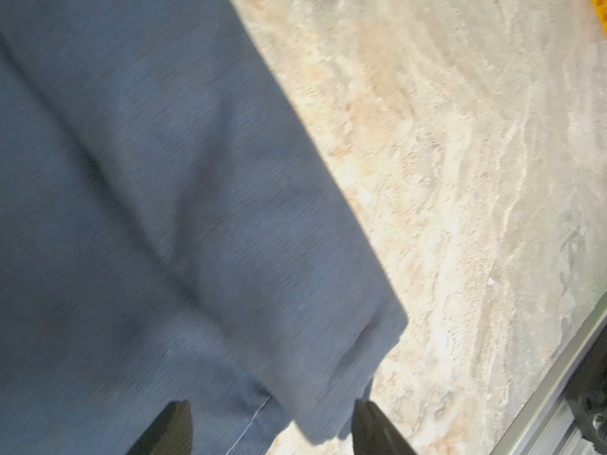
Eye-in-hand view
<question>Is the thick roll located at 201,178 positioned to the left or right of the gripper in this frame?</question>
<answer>Left.</answer>
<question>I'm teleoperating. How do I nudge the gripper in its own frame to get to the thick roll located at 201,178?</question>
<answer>Left 3.1 cm, up 4.5 cm and forward 6.2 cm.</answer>
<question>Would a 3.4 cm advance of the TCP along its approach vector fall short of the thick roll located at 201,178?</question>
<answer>Yep.</answer>
